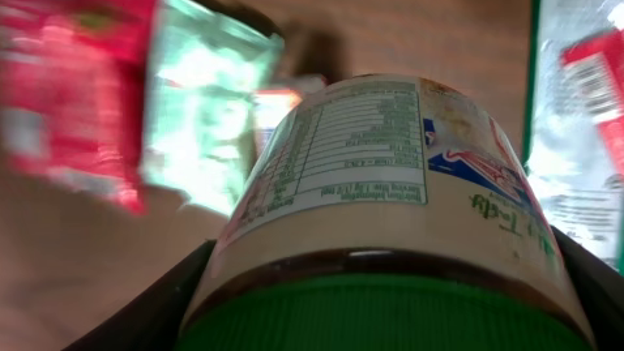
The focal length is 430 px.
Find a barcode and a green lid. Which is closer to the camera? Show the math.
Barcode: at (589, 76), depth ≈ 21.4 cm
Green lid: at (357, 312), depth ≈ 5.3 cm
Comparison: 5.3 < 21.4
Closer: green lid
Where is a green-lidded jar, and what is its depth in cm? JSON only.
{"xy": [387, 252], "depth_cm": 5.9}
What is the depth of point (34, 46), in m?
0.256
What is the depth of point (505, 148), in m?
0.099
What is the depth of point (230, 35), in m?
0.242
